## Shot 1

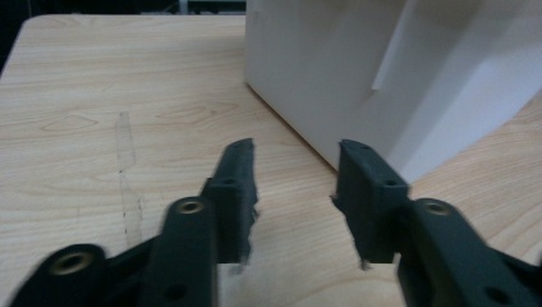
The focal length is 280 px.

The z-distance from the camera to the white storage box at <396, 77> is 121 mm.
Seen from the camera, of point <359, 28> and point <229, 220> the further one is point <359, 28>.
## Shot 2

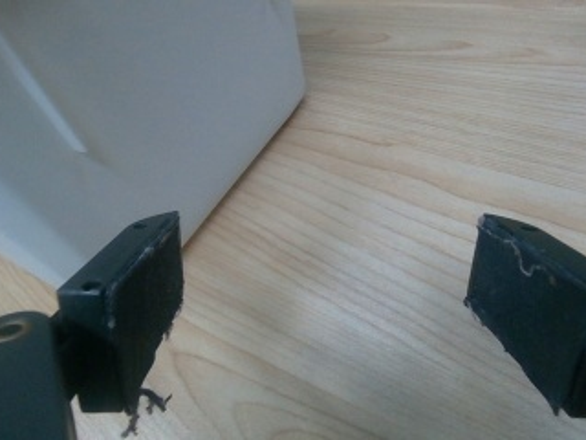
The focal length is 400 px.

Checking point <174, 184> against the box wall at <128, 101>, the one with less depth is the box wall at <128, 101>.
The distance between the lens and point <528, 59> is 208 mm.
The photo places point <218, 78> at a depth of 157 mm.
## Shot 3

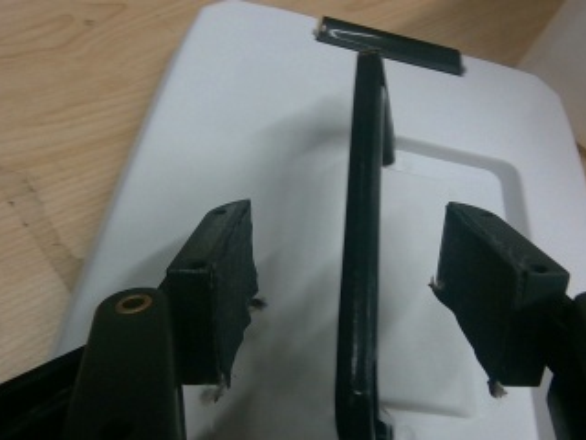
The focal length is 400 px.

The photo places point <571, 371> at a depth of 61 mm.
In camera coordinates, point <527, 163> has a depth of 156 mm.
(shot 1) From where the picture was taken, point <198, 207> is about 72 mm away.
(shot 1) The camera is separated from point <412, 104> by 120 mm.
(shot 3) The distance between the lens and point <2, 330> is 126 mm.
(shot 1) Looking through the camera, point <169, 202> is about 151 mm away.
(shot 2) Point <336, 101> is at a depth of 220 mm.
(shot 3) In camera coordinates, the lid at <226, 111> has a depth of 143 mm.
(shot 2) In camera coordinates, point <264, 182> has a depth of 189 mm.
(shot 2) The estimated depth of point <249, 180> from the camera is 192 mm.
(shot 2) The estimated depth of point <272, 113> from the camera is 195 mm.
